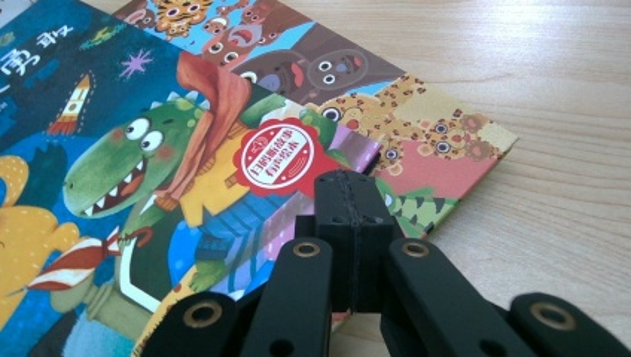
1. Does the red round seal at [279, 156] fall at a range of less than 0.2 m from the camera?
Yes
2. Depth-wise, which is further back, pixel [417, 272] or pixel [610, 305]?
pixel [610, 305]
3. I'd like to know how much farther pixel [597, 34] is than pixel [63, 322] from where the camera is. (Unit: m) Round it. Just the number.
0.04
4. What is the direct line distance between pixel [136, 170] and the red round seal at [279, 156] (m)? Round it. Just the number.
0.07
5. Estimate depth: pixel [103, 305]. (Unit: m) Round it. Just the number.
0.12
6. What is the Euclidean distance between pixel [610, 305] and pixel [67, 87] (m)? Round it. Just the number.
0.27
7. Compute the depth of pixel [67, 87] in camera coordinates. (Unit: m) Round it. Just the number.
0.18
